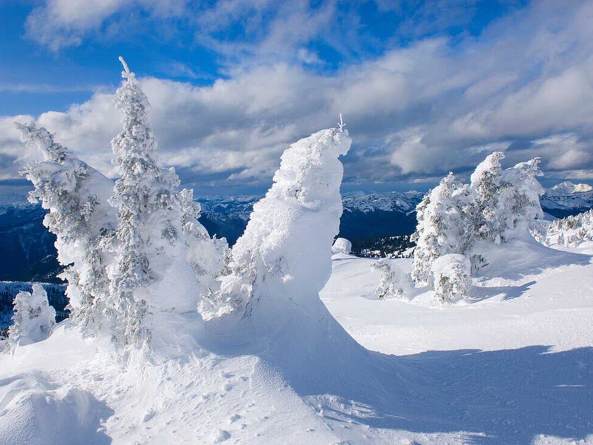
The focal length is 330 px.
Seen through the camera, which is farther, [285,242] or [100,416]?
[285,242]

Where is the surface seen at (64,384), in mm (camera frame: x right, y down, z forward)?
(-7746, 5425, 10959)

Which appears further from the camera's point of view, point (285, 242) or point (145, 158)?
point (285, 242)

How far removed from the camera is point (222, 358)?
419 inches

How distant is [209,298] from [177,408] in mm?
5393

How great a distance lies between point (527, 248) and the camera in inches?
1172

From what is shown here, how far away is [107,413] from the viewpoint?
9717 mm

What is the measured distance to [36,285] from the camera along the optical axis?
3102 centimetres

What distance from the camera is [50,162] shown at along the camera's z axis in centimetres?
1101

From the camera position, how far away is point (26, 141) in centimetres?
1108

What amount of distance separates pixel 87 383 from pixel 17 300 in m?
26.3

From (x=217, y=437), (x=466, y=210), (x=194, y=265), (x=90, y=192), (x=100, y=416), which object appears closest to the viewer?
(x=217, y=437)

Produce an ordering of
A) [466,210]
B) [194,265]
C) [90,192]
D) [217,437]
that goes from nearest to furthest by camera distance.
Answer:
[217,437]
[90,192]
[194,265]
[466,210]

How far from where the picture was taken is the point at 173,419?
8907 mm

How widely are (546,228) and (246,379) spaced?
110 feet

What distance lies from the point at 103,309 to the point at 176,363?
3789 millimetres

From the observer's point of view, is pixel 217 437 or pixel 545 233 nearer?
pixel 217 437

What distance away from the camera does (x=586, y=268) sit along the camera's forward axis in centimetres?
2475

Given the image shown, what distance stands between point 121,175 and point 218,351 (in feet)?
22.1

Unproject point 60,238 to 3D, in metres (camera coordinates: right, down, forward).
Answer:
(-8.41, 0.57, 11.69)

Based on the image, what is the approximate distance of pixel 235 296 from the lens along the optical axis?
44.1ft

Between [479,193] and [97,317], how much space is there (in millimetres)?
30796

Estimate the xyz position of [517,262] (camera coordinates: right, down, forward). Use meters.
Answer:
(19.24, 3.51, 29.31)
